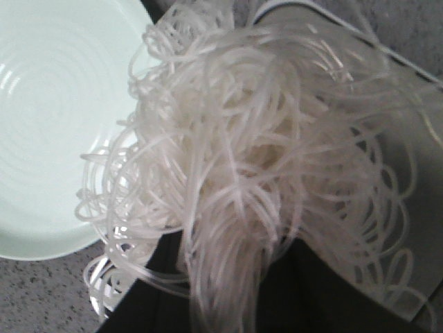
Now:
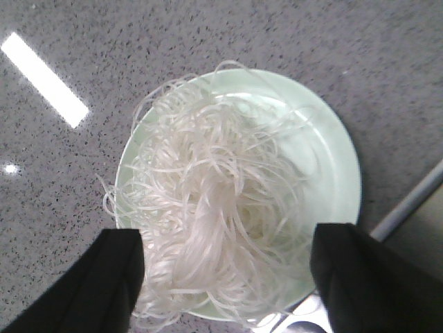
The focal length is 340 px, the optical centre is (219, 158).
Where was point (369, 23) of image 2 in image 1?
out of view
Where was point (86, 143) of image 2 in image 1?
out of view
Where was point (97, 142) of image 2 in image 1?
out of view
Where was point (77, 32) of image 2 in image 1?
out of view
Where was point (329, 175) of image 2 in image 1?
[138, 66]
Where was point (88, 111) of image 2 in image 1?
out of view
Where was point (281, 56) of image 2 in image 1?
out of view
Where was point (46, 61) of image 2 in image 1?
out of view
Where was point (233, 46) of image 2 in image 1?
out of view
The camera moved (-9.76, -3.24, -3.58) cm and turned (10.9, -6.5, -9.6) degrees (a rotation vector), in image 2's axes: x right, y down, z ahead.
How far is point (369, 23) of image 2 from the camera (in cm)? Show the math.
In image 1: out of view, so can't triangulate
Depth by eye ≈ 27.5 cm
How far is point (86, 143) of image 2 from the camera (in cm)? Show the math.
In image 1: out of view, so can't triangulate
Depth by eye ≈ 31.5 cm
